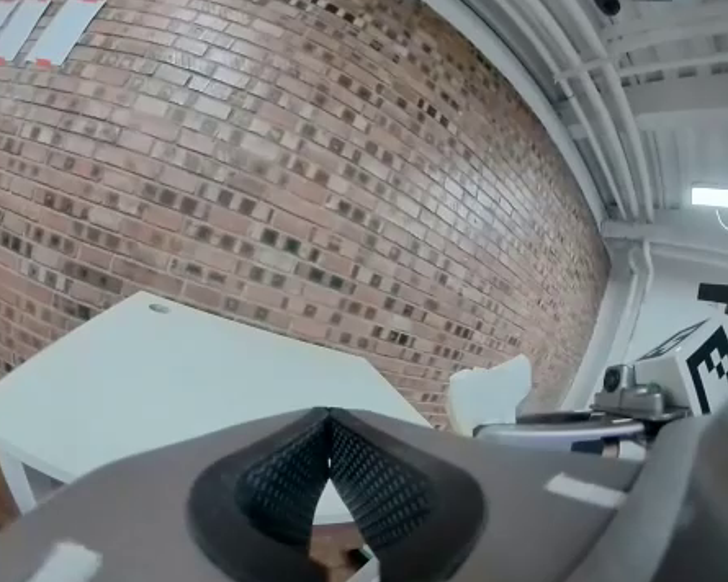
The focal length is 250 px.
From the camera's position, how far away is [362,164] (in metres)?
0.79

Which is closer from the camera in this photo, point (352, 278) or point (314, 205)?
point (314, 205)

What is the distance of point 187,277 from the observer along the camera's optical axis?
61.1cm

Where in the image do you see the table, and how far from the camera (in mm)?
[172, 385], 310 mm

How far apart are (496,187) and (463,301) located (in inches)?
22.93

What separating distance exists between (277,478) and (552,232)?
6.265 ft

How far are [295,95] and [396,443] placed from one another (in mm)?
907

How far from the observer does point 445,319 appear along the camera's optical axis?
3.638ft

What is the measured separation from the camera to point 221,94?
53.8cm

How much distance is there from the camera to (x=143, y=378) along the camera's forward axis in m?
0.28

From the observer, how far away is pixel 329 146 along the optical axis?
2.381ft

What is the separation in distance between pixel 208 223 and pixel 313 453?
72.6 cm

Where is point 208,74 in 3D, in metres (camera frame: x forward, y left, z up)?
(0.503, 0.445, 0.668)

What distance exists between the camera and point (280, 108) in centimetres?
62.9

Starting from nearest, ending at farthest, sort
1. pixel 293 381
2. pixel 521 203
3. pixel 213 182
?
pixel 293 381 < pixel 213 182 < pixel 521 203

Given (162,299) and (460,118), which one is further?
(460,118)

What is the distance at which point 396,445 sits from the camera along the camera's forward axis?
7.5 cm

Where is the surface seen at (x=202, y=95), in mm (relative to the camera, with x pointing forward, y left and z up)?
(513, 459, 590)
